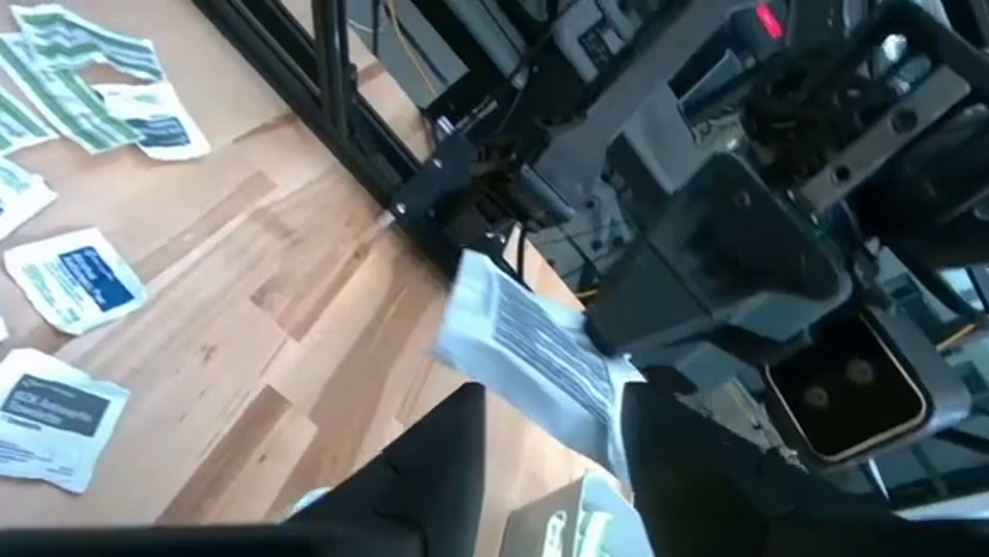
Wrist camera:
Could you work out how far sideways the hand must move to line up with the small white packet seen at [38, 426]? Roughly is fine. Around 22 centimeters to the left.
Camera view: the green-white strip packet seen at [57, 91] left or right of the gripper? For the green-white strip packet seen at [57, 91], it's left.
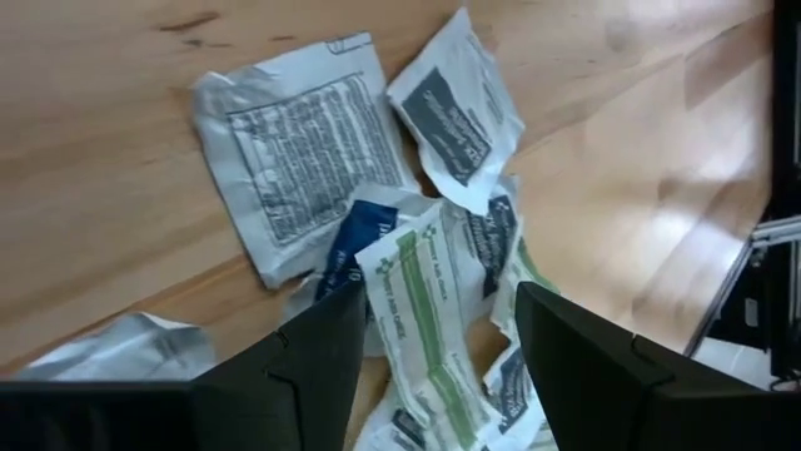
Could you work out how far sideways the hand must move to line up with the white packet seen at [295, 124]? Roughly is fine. Around 4 centimeters to the left.
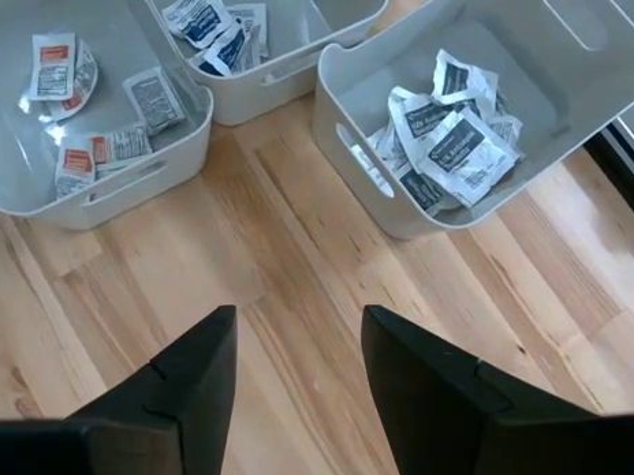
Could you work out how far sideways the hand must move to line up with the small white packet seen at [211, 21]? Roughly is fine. Around 5 centimeters to the left.
